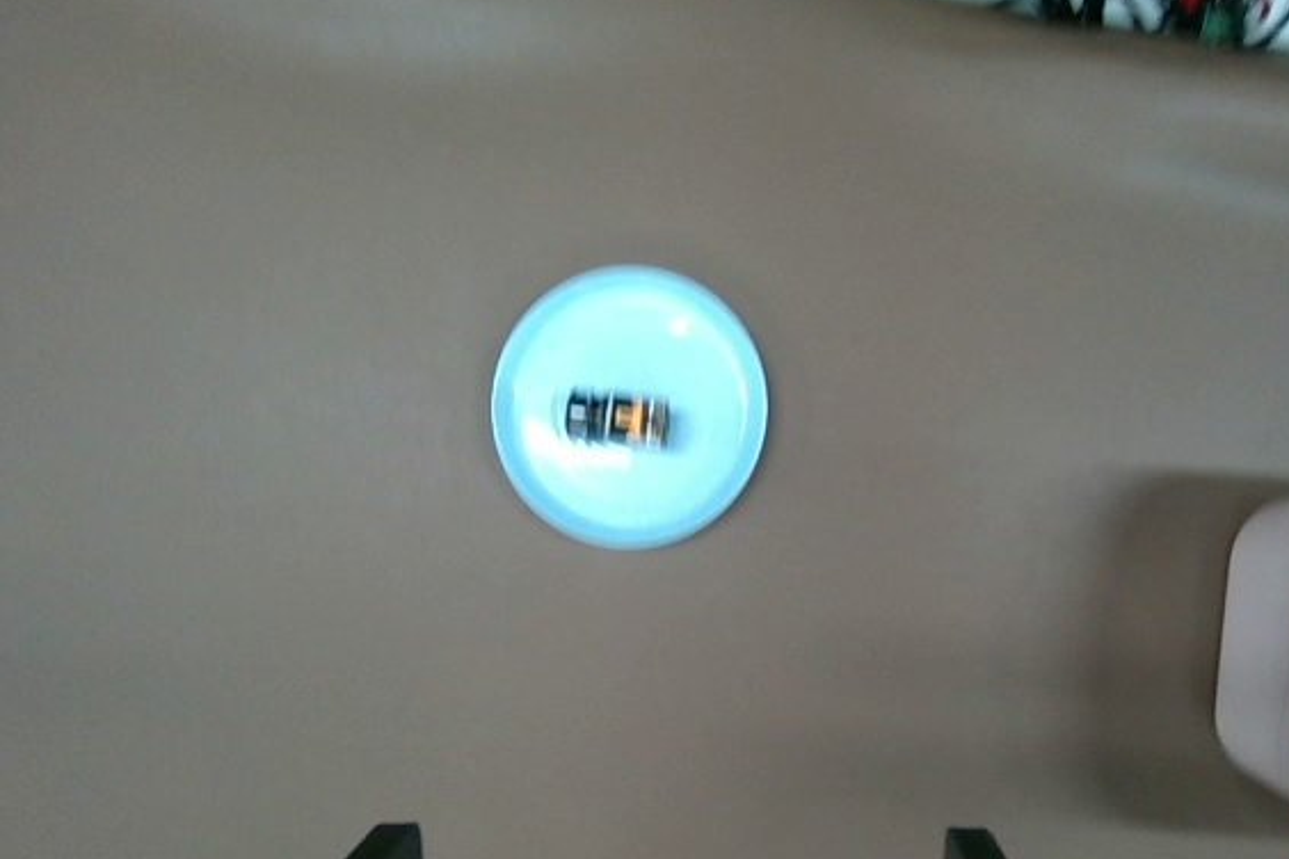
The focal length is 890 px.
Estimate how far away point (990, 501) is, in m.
0.622
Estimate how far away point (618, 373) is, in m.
0.611
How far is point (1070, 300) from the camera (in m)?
0.620
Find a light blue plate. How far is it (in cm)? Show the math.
Location: (622, 327)
Edges: (629, 266), (629, 547)
Size in pixels = 547 - 266 = 281 px
Real size ~ 19.1 cm
Depth = focal length * real size / size in pixels = 890 * 19.1 / 281 = 60.5 cm
